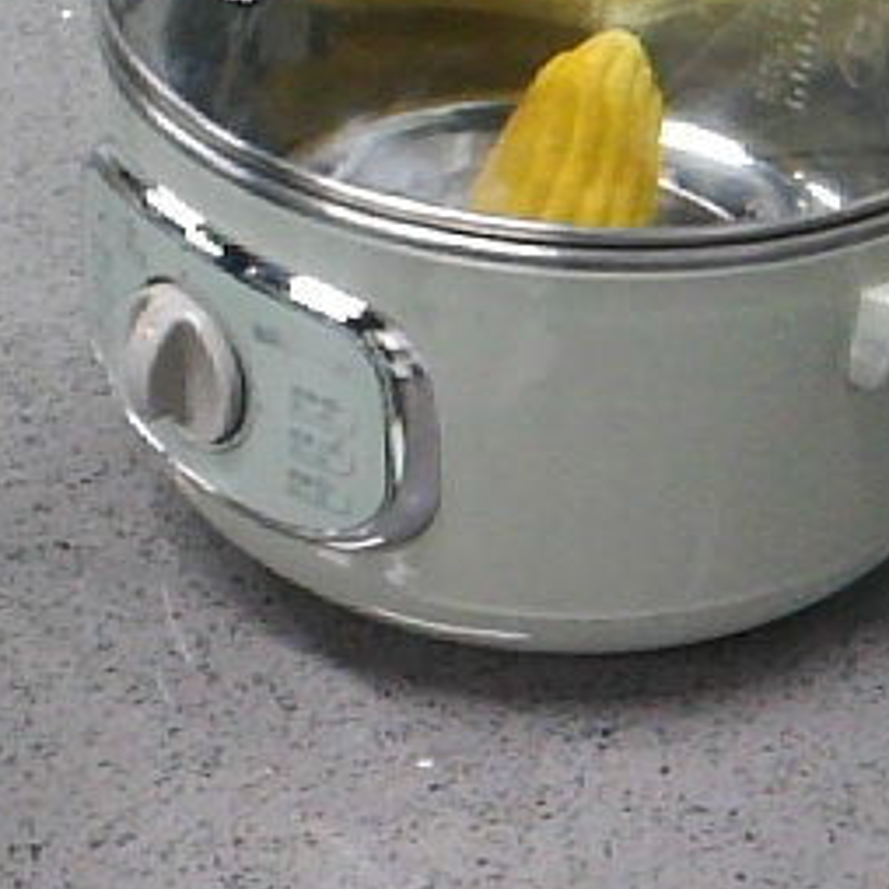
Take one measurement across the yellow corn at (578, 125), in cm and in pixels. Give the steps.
True size ≈ 4.2 cm
Opposite edges: (509, 119), (659, 133)
Apparent size = √((659 − 509)² + (133 − 119)²) = 151 px
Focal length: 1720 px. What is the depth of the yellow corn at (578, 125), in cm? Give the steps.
Depth = focal length × true size / apparent size = 1720 × 4.2 / 151 = 47.8 cm
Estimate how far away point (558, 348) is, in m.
0.352
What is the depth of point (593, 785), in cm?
42.1
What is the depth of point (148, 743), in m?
0.428
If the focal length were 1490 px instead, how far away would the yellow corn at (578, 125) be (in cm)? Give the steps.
Depth = focal length × true size / apparent size = 1490 × 4.2 / 151 = 41.4 cm
